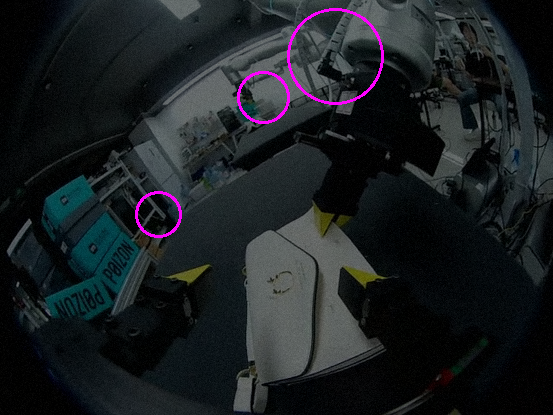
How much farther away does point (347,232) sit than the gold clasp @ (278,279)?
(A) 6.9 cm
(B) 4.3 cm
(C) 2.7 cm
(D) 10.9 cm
(A)
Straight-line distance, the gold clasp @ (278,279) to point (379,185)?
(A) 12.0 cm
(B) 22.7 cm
(B)
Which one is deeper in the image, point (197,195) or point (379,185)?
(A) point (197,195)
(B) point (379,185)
(A)
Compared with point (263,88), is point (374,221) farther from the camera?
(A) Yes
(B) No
(B)
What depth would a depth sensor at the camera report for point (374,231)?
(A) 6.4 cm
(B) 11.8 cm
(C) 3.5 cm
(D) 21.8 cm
(D)
